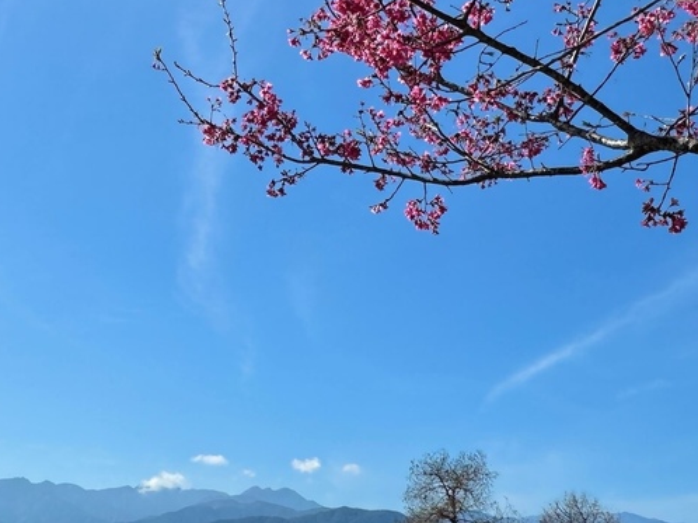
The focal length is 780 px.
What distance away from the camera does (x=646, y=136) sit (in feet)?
20.0

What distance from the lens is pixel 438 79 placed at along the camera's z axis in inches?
276

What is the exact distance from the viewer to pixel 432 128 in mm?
7351

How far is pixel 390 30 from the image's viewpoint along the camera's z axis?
7.11 metres

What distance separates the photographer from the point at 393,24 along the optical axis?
7.09 meters

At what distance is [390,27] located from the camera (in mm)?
7111

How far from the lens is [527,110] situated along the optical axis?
22.1ft

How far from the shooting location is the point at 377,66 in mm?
7364
